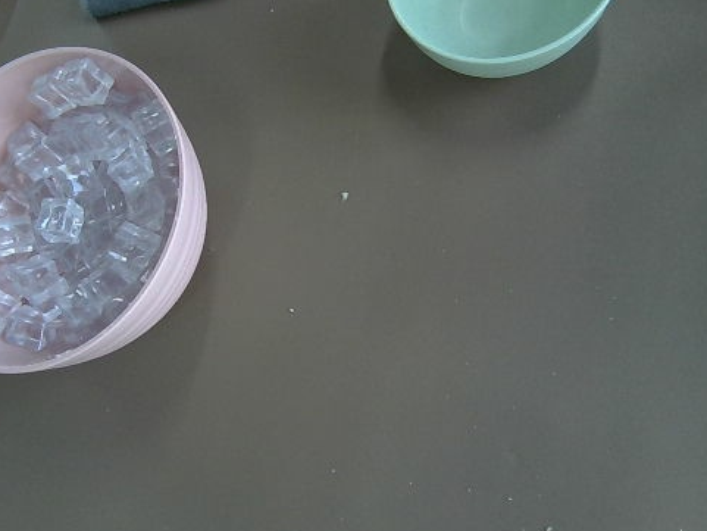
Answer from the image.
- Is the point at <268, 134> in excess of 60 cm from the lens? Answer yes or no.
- no
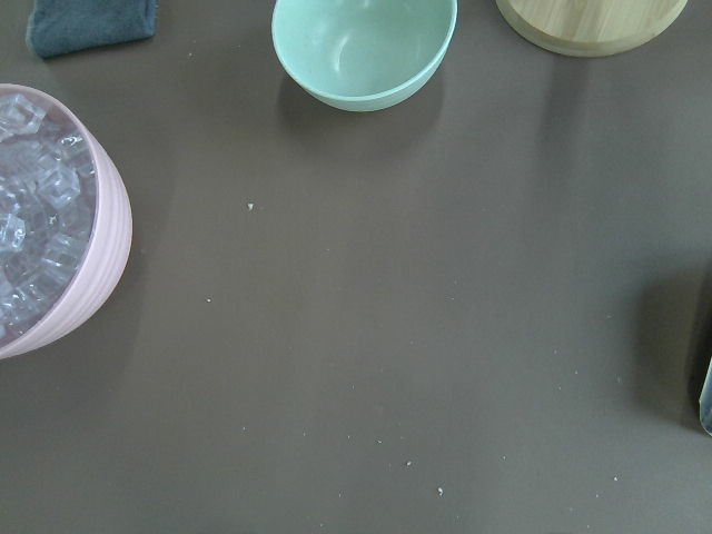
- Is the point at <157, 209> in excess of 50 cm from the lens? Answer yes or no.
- no
